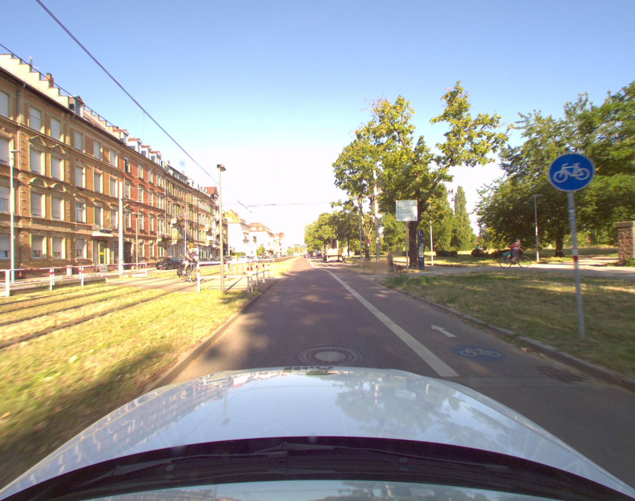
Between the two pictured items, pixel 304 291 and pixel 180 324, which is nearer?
pixel 180 324

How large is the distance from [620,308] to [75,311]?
12.7m

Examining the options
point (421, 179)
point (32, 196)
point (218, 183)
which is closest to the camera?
point (218, 183)

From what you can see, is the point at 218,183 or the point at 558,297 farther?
the point at 218,183

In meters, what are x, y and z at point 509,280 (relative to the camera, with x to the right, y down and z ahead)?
(7.50, 1.18, 12.43)

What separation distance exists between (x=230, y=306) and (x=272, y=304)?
1639 millimetres

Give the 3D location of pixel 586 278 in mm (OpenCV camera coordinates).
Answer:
(9659, 1012, 11562)

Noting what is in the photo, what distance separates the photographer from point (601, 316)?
6212mm

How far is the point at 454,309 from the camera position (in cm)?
797

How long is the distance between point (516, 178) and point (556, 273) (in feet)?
56.2

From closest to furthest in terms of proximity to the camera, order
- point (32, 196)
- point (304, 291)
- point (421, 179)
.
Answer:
point (304, 291)
point (421, 179)
point (32, 196)

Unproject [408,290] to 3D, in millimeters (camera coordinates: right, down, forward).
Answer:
(3395, 1483, 11811)

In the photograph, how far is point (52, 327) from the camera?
5901 millimetres

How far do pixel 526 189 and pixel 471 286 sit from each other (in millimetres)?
19187

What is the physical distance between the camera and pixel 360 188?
25168 mm

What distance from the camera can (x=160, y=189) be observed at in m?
48.3

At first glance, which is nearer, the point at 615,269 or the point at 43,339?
the point at 43,339

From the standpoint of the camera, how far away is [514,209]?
94.0 feet

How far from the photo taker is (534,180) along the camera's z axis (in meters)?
27.5

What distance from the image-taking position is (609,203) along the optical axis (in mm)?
21161

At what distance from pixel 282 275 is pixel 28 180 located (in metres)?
23.4

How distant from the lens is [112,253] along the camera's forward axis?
35.5 meters

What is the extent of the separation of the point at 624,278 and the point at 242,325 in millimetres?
12882
